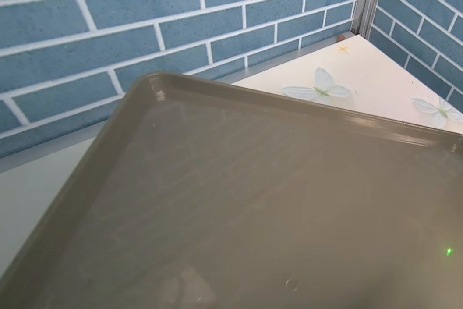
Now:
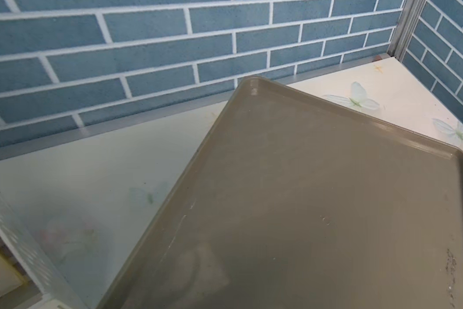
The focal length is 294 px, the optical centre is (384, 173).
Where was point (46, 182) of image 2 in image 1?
out of view
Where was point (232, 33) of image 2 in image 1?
[154, 25]
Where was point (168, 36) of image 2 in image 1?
[61, 36]
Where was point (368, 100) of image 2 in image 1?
[336, 87]
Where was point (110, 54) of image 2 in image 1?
out of view
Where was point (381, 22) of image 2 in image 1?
out of view
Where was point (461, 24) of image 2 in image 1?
out of view
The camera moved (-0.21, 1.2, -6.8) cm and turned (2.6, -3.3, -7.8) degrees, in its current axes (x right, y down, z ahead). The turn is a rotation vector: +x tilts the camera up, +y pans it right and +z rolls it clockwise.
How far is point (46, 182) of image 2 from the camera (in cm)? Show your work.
In image 1: out of view, so can't triangulate
Estimated depth ~ 33.1 cm
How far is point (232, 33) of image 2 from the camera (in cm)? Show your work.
In image 1: (154, 25)
Lens distortion: small, but non-square pixels can throw off triangulation
Estimated depth ~ 44.9 cm
